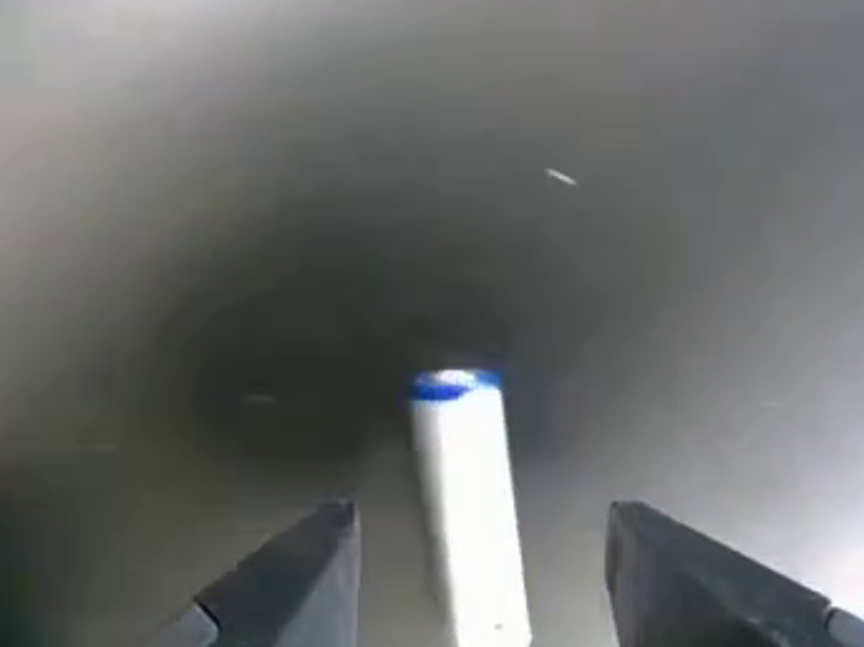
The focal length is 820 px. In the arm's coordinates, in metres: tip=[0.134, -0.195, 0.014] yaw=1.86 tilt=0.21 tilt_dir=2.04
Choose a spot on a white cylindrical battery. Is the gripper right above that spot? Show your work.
White cylindrical battery: at (457, 401)
Going straight down, the gripper lands at: (454, 486)
Error right in the image: about 0.000 m
Error up in the image: about 0.014 m
Image right, in the arm's axes = (cos(yaw), sin(yaw)) = (cos(1.86), sin(1.86)) = (-0.285, 0.958)
Image up, in the arm's axes = (-sin(yaw), cos(yaw)) = (-0.958, -0.285)
Move = error right * image right + error up * image up = 0.000 * (-0.285, 0.958) + 0.014 * (-0.958, -0.285) = (-0.013, -0.004) m
Target = tip + move = (0.134, -0.195) + (-0.013, -0.004) = (0.121, -0.199) m
Length of the move = sqrt((-0.013)^2 + (-0.004)^2) = 0.014 m
Lined up (within 0.02 m)? 0.014 < 0.02, so yes
